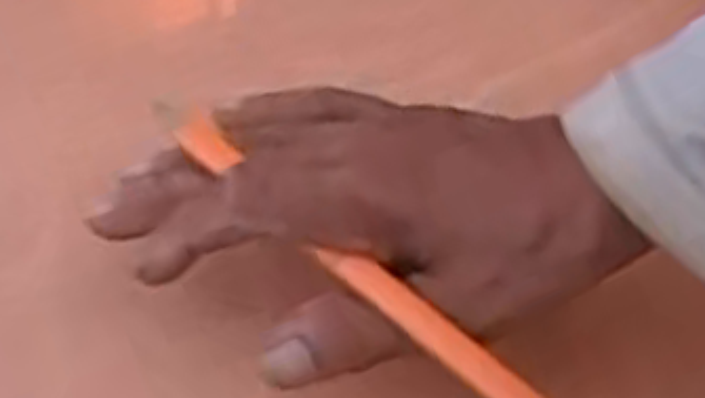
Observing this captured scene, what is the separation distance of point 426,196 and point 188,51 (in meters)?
0.18

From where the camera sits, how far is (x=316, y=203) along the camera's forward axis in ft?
1.35

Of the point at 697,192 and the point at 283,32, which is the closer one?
the point at 697,192

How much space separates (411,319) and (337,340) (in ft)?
0.09

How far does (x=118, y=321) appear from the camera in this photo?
512mm

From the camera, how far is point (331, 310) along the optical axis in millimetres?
435

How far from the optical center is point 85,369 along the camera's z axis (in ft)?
1.65

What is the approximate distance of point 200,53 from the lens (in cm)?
56.2

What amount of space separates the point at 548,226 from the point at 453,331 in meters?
0.04

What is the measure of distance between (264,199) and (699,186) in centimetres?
13.3

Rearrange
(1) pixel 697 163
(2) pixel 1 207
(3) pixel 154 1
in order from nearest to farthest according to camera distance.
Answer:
1. (1) pixel 697 163
2. (2) pixel 1 207
3. (3) pixel 154 1

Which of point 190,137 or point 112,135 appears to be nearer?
point 190,137

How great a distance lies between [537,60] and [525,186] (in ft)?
0.53

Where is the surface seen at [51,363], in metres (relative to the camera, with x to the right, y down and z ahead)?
(-0.110, 0.060, 0.501)

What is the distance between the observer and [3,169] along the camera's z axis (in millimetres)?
523

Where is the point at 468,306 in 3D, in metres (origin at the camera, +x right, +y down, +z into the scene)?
(0.036, 0.033, 0.429)

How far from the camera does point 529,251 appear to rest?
0.43 metres

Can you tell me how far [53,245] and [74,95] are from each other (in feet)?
0.21

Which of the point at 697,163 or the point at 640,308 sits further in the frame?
the point at 640,308

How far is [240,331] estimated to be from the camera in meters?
0.52

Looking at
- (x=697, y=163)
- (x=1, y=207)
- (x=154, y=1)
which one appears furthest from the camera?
(x=154, y=1)

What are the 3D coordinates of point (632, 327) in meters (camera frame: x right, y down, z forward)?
(0.105, 0.048, 0.523)

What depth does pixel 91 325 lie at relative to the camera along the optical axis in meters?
0.51
